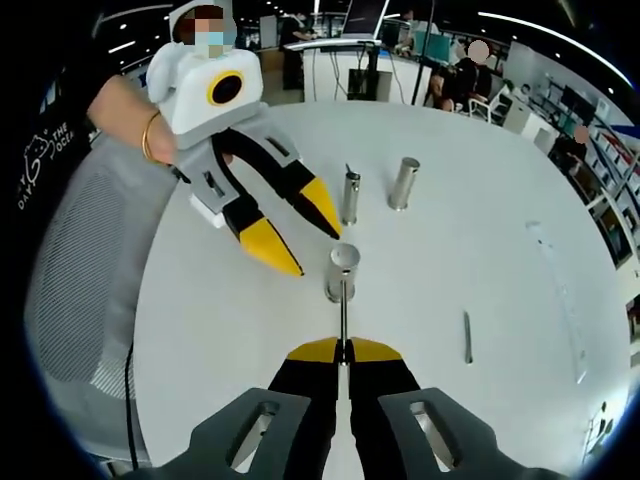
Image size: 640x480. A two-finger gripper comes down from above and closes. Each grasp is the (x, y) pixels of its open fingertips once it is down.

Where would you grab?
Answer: [[386, 177], [421, 190]]

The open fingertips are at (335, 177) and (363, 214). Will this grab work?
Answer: Yes

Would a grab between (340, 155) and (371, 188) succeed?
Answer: No

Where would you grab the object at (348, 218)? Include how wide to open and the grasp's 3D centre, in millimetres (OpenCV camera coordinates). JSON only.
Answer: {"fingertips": [[331, 199], [361, 190]], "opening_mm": 35, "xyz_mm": [14, -50, 211]}

